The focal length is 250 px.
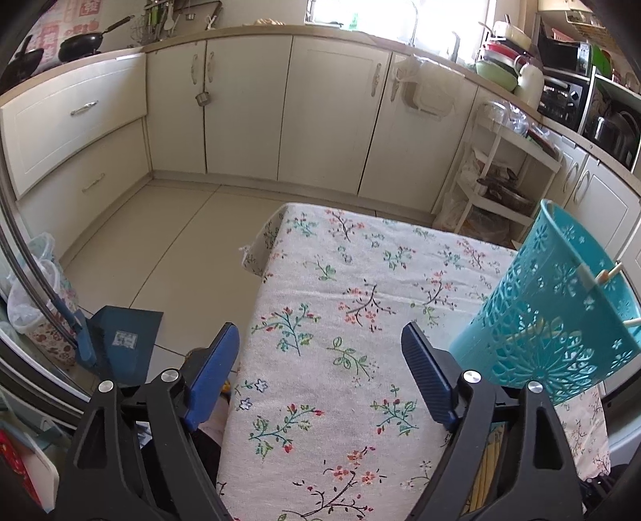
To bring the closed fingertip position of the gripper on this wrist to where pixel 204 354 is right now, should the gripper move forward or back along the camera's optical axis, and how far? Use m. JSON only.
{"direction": "back", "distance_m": 0.045}

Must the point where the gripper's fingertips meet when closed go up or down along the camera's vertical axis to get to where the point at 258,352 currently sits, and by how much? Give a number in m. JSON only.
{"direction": "down", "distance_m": 0.036}

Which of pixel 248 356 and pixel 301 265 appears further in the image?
pixel 301 265

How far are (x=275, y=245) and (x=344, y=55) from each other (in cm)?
86.1

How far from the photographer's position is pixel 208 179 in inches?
44.02

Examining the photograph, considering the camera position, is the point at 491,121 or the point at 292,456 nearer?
the point at 292,456

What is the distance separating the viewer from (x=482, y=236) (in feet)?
2.92

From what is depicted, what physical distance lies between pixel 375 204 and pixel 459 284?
906 millimetres

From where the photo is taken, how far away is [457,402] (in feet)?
0.20

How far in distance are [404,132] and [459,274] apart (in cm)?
80.4

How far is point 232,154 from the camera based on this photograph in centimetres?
101.3

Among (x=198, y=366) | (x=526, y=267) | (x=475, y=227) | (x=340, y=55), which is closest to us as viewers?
(x=198, y=366)

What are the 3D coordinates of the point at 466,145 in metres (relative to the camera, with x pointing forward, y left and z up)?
(0.823, -0.622, 0.484)

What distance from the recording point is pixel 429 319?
0.746 ft

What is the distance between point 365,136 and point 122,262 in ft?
3.54

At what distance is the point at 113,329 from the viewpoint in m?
0.53

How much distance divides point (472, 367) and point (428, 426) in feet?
0.20

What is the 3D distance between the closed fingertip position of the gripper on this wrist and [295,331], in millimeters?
72

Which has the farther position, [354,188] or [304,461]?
[354,188]

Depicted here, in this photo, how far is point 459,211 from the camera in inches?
33.48

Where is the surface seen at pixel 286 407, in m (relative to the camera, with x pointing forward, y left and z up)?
(0.151, 0.023, -0.104)

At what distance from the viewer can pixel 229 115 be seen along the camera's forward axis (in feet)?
2.88

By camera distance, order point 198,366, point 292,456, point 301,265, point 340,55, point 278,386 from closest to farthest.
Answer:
point 198,366
point 292,456
point 278,386
point 301,265
point 340,55

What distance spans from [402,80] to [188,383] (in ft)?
3.23

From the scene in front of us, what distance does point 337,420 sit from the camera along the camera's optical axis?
5.88 inches

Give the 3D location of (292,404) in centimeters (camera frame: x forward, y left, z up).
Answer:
(15.3, 1.9, -10.3)

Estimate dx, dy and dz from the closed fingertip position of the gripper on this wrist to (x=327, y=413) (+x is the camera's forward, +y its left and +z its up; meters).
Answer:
(0.022, -0.006, -0.075)
